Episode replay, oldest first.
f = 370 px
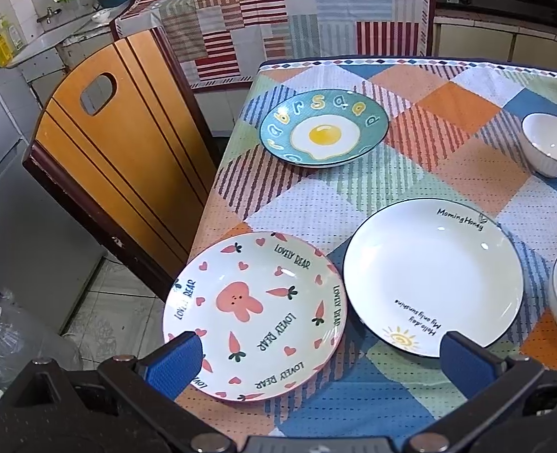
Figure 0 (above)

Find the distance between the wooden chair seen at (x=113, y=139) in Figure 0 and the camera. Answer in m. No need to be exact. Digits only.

0.60

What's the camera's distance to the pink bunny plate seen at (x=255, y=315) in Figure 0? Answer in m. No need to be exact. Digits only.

0.40

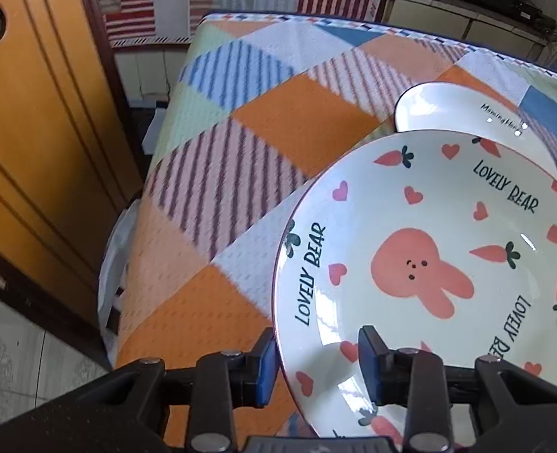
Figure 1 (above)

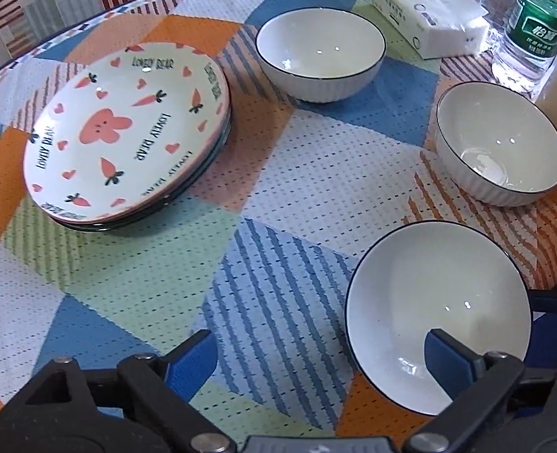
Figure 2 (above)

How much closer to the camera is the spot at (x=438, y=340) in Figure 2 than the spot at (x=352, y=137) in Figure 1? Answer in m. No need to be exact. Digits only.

0.26

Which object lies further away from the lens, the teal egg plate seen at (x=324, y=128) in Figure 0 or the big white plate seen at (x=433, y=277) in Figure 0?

teal egg plate

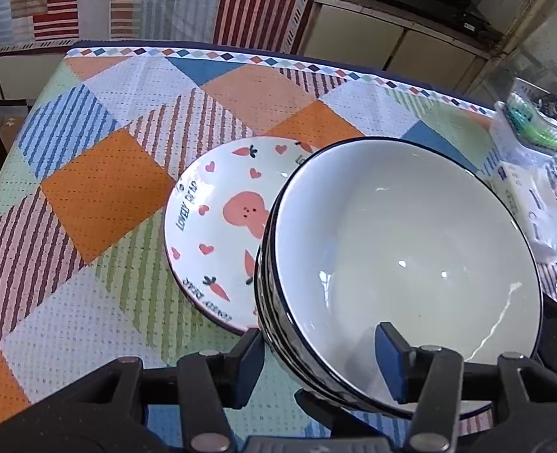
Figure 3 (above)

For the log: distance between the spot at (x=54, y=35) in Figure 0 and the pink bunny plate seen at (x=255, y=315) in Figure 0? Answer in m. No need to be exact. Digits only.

2.19

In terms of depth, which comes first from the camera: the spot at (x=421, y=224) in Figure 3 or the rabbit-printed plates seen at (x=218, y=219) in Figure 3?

spot at (x=421, y=224) in Figure 3

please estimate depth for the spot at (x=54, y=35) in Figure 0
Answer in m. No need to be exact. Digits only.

1.67

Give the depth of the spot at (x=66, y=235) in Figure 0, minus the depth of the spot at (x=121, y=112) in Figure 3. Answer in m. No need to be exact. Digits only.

0.88

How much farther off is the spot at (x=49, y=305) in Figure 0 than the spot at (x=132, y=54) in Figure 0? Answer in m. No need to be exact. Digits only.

0.62

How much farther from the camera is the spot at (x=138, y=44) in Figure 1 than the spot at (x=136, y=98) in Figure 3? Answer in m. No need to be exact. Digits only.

0.79

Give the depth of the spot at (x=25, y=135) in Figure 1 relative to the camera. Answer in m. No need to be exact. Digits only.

0.36

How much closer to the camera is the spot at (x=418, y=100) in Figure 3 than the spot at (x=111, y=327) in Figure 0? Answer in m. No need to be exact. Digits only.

0.74

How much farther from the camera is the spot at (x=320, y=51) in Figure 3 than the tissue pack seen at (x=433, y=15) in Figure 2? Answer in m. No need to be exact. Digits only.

0.91

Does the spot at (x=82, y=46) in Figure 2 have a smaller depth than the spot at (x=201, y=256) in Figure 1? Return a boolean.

false

